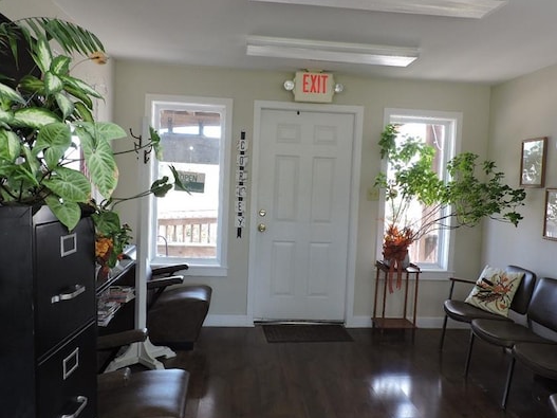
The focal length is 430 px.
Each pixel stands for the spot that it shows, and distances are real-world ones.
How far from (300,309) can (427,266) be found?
4.42 ft

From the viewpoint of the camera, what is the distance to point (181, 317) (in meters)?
3.40

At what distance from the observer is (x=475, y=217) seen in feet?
12.4

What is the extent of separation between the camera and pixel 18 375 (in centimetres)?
106

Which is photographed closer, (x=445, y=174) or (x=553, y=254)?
(x=553, y=254)

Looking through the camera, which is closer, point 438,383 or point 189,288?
point 438,383

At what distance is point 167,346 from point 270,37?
248 cm

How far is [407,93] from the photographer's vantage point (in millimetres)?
4135

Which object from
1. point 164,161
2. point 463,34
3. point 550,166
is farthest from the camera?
point 164,161

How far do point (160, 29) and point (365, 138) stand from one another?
6.74ft

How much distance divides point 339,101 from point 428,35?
49.5 inches

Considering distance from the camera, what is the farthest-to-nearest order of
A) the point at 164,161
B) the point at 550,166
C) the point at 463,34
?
the point at 164,161 > the point at 550,166 > the point at 463,34

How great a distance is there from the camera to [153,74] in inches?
155

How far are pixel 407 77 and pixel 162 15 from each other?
2308mm

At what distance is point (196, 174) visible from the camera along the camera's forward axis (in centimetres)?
405

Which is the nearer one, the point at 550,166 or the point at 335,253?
the point at 550,166

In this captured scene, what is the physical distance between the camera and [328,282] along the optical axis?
4.22 m

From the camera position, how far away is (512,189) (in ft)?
12.4

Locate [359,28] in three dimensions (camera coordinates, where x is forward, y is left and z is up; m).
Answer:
(2.83, -0.53, 1.17)

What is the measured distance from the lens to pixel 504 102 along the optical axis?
4.02 metres

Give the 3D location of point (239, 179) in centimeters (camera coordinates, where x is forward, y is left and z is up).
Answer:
(401, 36, 27)

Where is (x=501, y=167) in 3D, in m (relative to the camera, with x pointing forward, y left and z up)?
(4.03, -2.09, 0.39)

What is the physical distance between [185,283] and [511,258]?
297 centimetres
